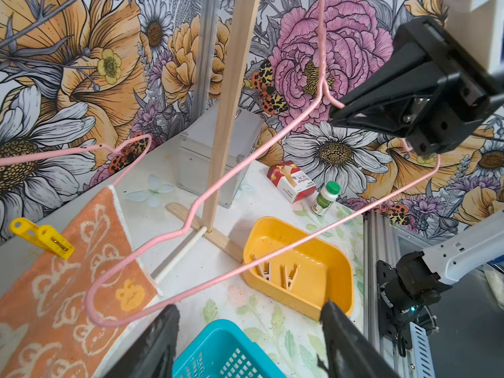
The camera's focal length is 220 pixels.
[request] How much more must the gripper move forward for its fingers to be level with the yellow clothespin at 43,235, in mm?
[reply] 89 millimetres
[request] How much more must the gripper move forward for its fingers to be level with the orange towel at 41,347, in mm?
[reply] 76 millimetres
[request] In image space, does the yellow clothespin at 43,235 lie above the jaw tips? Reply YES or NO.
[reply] YES
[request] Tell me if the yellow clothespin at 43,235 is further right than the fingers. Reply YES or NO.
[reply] NO
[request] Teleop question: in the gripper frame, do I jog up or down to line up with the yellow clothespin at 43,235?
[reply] down
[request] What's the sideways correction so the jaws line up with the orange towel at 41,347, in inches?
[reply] 8.7 inches to the left
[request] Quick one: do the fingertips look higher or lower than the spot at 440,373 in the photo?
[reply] higher
